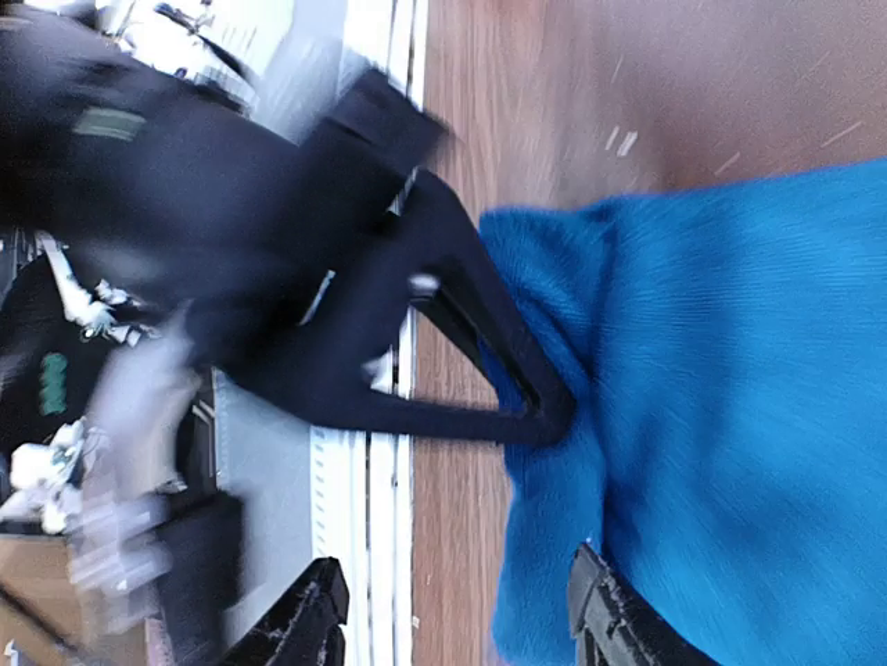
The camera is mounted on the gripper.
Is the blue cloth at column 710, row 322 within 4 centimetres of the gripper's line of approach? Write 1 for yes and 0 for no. 0
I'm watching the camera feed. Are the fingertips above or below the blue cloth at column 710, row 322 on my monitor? below
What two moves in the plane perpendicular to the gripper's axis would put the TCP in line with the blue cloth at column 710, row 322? right: 6.9 centimetres and up: 4.3 centimetres
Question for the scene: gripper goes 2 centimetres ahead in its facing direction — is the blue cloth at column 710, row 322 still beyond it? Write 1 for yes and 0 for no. 1
